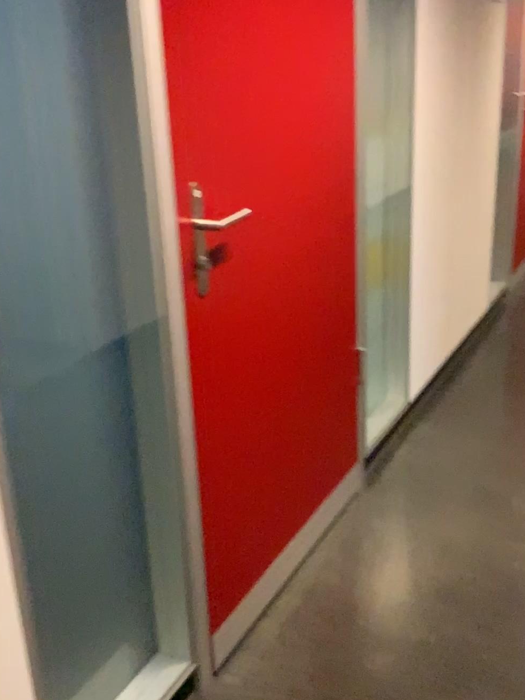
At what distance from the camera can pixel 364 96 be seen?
2.79 m

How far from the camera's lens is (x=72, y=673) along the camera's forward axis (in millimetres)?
1685

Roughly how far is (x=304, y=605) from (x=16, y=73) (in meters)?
1.49

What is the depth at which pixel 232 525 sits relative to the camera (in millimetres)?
2050

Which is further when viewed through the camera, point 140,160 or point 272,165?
point 272,165

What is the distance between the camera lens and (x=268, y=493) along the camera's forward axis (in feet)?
7.27

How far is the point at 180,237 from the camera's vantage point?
1665mm

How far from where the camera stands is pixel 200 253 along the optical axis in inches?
68.9

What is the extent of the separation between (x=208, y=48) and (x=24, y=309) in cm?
64

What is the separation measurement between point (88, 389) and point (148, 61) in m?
0.61

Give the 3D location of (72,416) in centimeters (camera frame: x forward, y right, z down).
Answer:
(159, -35, 12)

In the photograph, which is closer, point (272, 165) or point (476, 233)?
point (272, 165)

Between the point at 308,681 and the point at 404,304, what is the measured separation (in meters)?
1.46

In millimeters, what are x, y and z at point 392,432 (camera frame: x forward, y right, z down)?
(3097, 473, 302)

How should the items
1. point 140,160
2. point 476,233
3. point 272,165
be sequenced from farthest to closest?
point 476,233, point 272,165, point 140,160

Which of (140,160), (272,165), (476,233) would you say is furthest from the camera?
(476,233)

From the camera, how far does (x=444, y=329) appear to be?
364 centimetres

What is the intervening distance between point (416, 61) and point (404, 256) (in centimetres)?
65

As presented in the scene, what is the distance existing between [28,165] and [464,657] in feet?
4.83

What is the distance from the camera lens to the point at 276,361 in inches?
84.4

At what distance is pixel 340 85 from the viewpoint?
230 cm

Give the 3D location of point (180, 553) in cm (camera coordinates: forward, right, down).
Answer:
(186, -18, 44)
